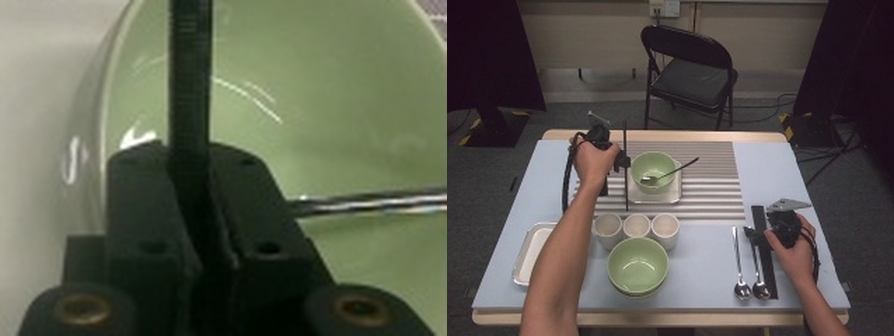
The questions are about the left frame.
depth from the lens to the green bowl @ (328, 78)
21.4 cm
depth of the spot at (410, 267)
20.6 cm
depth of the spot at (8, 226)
18.3 cm
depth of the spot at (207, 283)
8.8 cm
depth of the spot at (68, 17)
20.4 cm
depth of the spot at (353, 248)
22.0 cm
